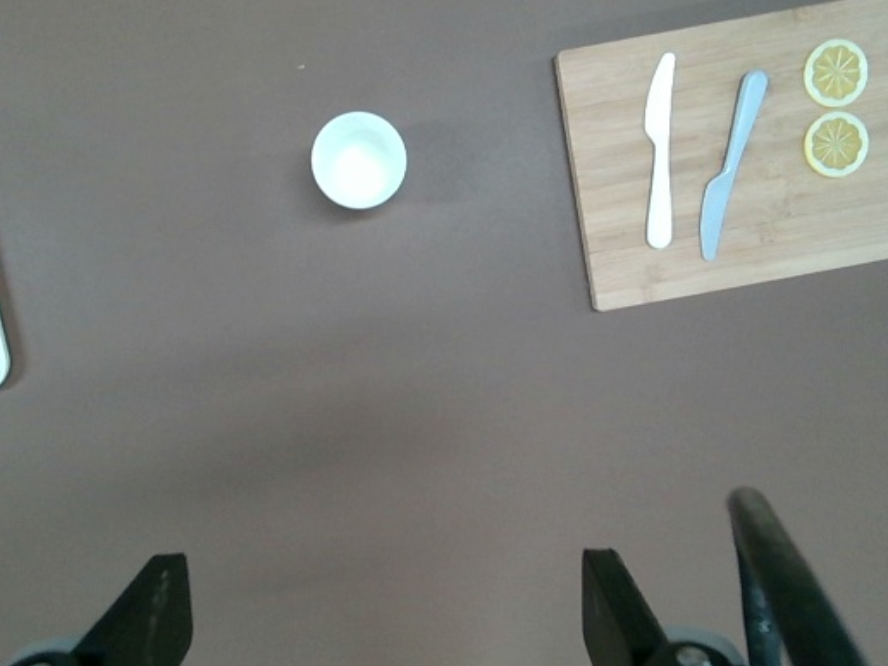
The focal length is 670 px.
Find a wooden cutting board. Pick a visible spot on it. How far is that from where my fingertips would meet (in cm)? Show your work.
Where the fingertips would meet: pixel (385, 560), depth ≈ 16.4 cm
Wooden cutting board: pixel (794, 221), depth ≈ 61.9 cm
Ahead = object depth − fingertip depth = 61.9 − 16.4 = 45.5 cm
Right of the fingertips ≈ 35.2 cm
Down from the fingertips ≈ -15.0 cm
Total distance = √(ahead² + right² + down²) = √(45.5² + 35.2² + (-15.0)²) = 59.4 cm
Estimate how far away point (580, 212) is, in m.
0.616
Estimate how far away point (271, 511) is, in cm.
65.5
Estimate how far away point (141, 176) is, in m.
0.614
